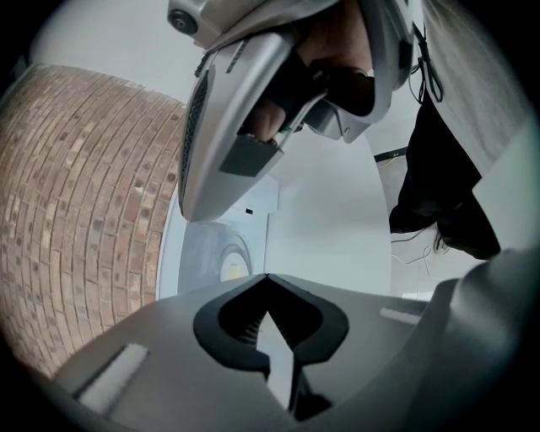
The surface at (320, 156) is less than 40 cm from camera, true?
Yes
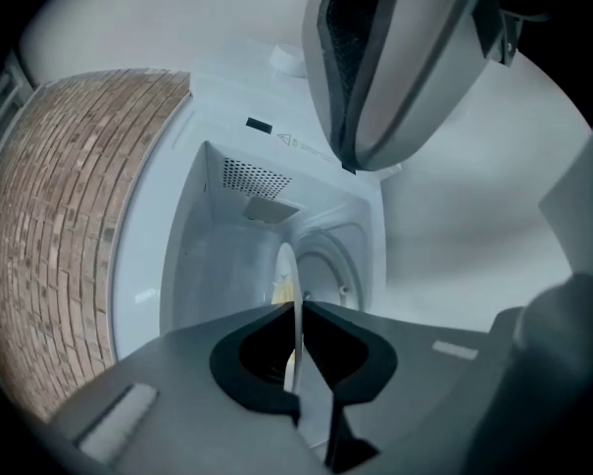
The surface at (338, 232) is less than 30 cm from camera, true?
Yes
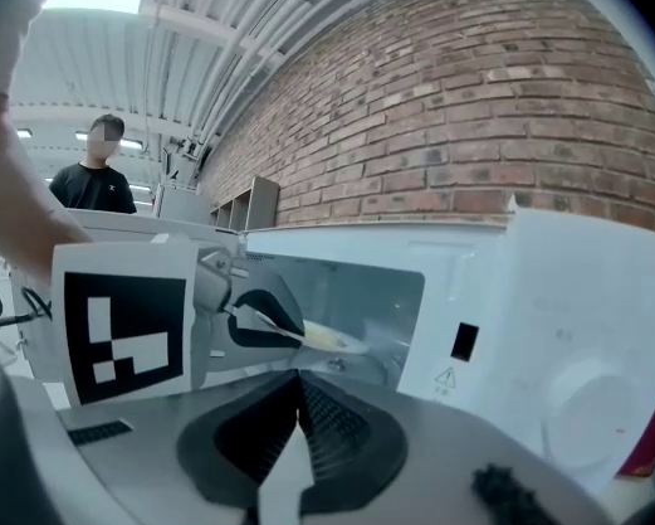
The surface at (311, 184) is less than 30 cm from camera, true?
No
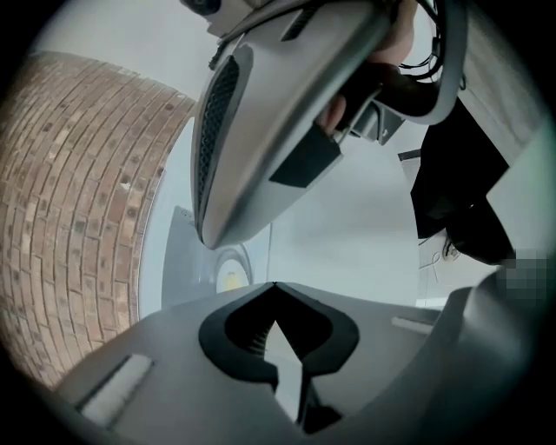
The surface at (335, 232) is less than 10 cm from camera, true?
No
